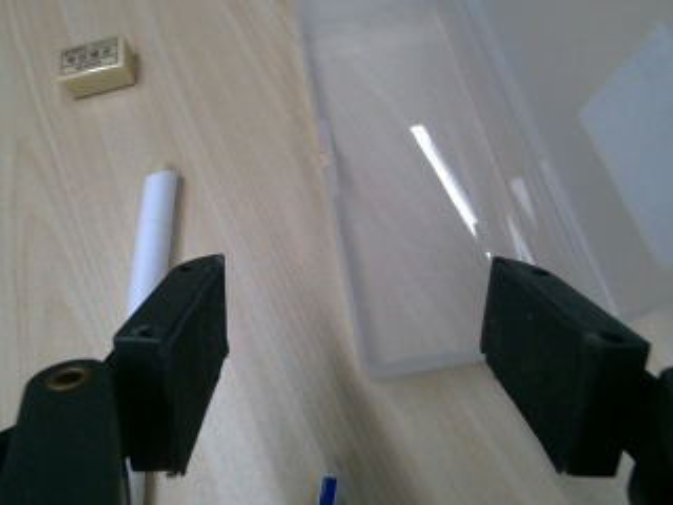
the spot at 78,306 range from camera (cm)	17
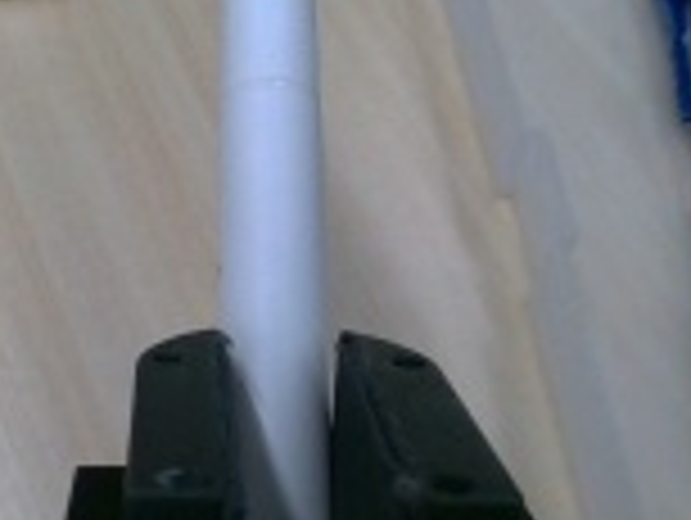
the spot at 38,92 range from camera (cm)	19
